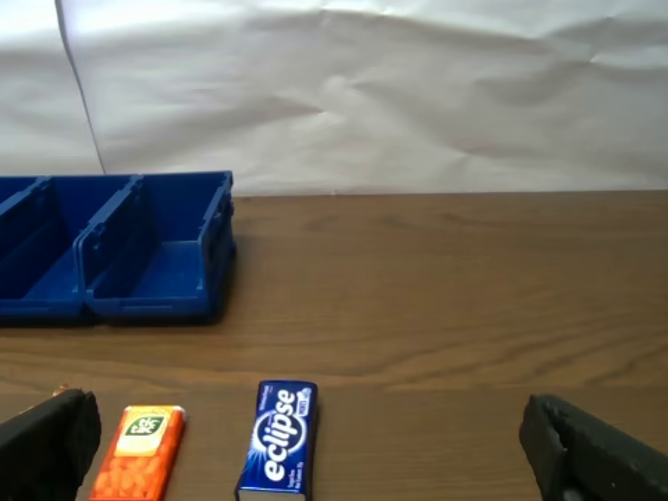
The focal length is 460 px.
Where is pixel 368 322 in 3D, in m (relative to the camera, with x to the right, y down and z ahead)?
(0.029, 0.061, 0.389)

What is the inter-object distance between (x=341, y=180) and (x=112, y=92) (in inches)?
11.78

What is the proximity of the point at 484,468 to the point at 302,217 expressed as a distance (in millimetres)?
359

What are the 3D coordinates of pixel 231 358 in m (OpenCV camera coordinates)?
(-0.080, 0.084, 0.349)

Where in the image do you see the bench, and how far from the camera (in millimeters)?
(500, 306), 408 millimeters

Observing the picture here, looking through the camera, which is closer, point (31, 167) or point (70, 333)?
point (70, 333)

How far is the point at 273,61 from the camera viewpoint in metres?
0.521

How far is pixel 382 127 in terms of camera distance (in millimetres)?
566

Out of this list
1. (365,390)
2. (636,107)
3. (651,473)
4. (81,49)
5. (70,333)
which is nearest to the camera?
(651,473)

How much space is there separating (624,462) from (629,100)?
0.617 metres

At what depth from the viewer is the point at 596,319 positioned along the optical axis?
394 mm

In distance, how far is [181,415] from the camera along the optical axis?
285 mm

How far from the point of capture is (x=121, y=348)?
0.357m

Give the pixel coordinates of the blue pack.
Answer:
(277, 439)

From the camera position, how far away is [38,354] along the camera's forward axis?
35.0 centimetres

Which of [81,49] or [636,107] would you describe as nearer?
[81,49]

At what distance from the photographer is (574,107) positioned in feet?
1.843

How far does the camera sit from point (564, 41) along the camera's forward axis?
52.2cm

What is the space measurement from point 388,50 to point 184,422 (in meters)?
0.438
